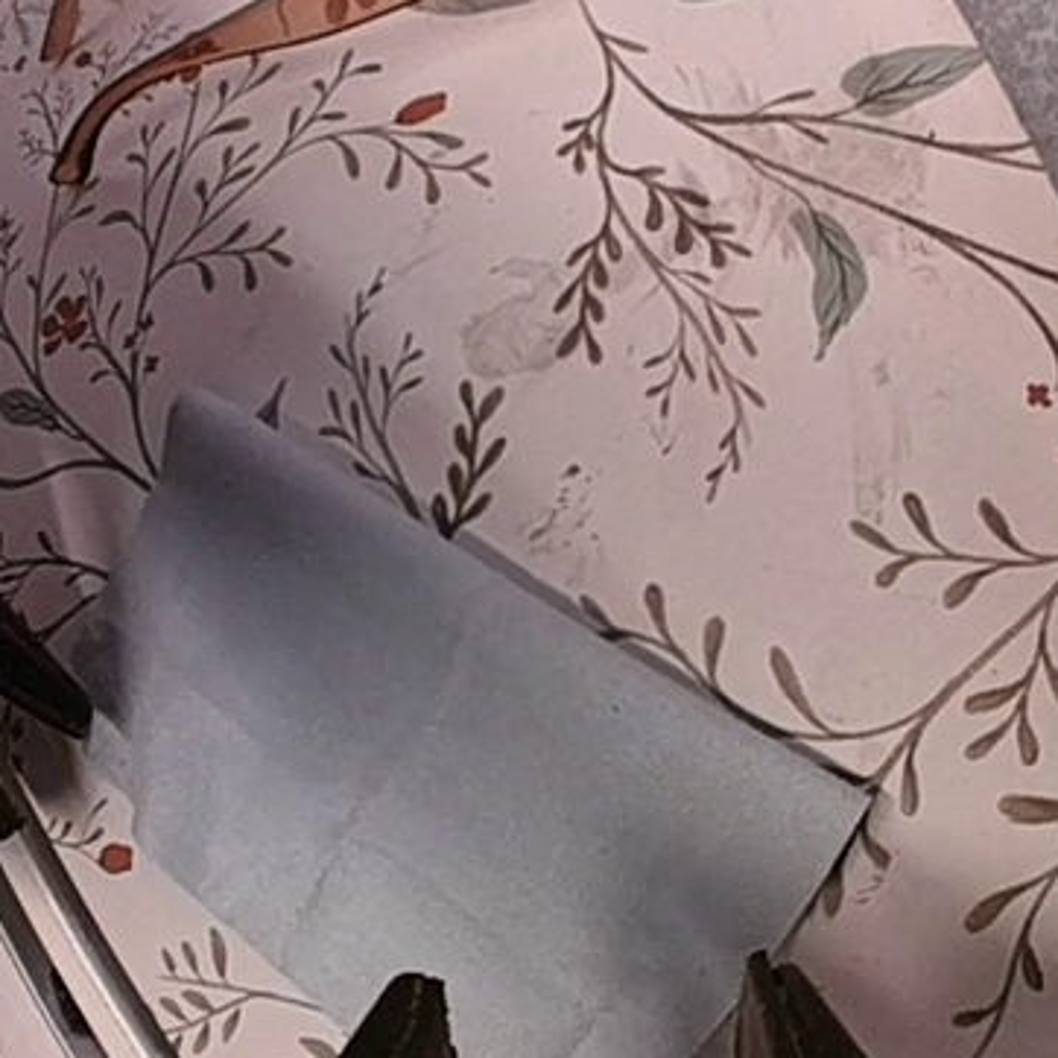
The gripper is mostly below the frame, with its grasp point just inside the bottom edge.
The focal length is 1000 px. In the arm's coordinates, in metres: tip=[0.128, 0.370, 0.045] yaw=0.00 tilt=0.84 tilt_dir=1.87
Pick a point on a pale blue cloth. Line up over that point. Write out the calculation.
Pale blue cloth: at (384, 758)
Going straight down, the gripper lands at: (674, 972)
Error right in the picture ≈ -0.044 m
Error up in the picture ≈ 0.032 m
Picture right, in the arm's axes = (cos(yaw), sin(yaw)) = (cos(0.00), sin(0.00)) = (1.000, 0.000)
Picture up, in the arm's axes = (-sin(yaw), cos(yaw)) = (0.000, 1.000)
Move = error right * picture right + error up * picture up = -0.044 * (1.000, 0.000) + 0.032 * (0.000, 1.000) = (-0.044, 0.032) m
New position = tip + move = (0.128, 0.370) + (-0.044, 0.032) = (0.084, 0.402) m
Distance to move = sqrt((-0.044)^2 + 0.032^2) = 0.054 m
Already lined up (within 0.02 m)? 0.054 >= 0.02, so no
